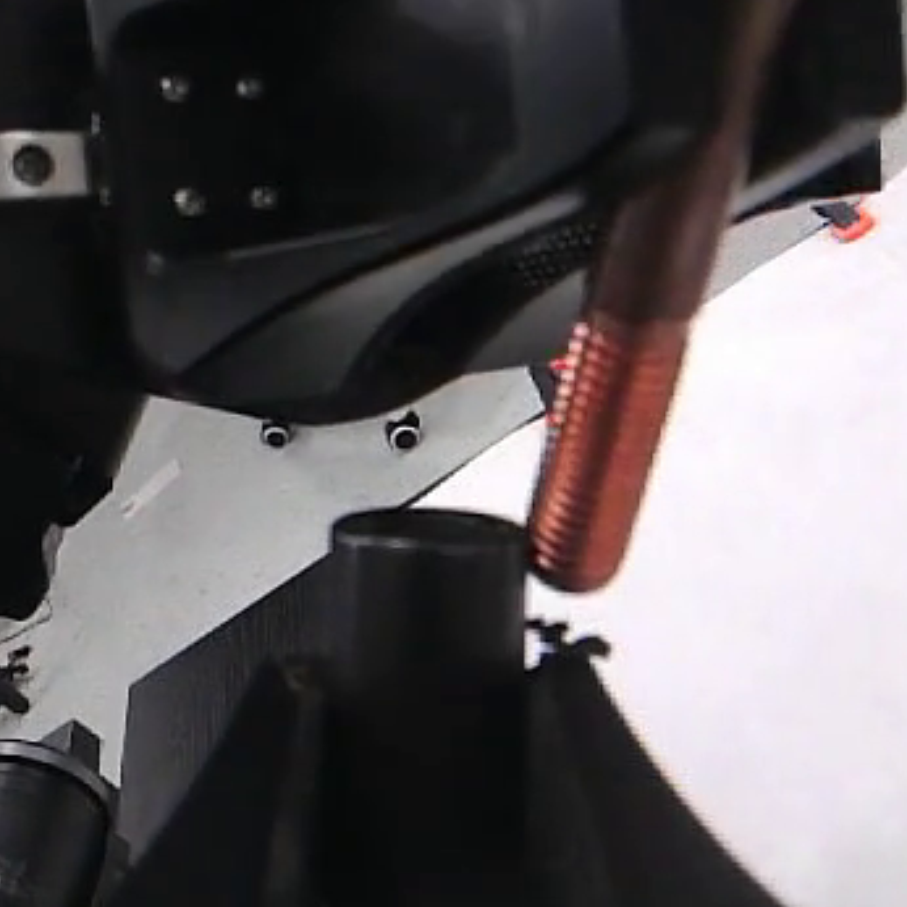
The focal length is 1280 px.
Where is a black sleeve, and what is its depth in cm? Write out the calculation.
Location: (420, 756)
Edge pixels: (327, 725), (524, 729)
Span in the image = sqrt((524 - 327)**2 + (729 - 725)**2) = 197 px
Real span ~ 1.6 cm
Depth = focal length * real span / span in the image = 1280 * 1.6 / 197 = 10.4 cm
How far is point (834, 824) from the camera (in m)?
0.415
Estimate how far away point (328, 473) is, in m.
2.169
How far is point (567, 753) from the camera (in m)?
0.095
